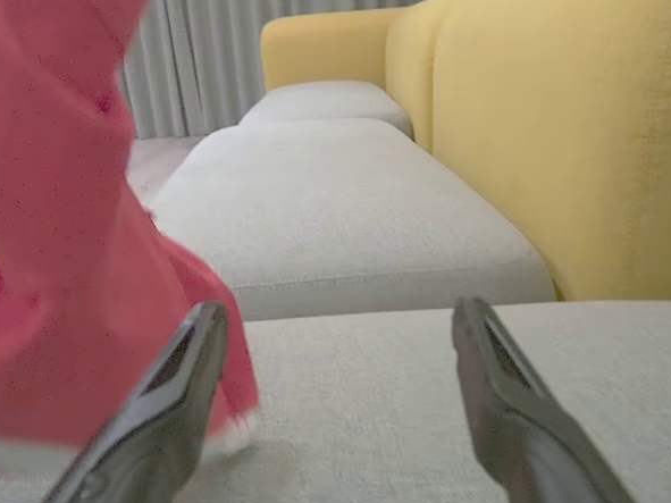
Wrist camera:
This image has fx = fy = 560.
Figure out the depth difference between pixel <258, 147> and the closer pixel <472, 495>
34.6 in
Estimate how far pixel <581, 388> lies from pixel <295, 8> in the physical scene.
137.0 in
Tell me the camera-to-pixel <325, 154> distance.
41.4 in
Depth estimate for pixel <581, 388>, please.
13.0 in
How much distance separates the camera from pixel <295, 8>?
134.7 in
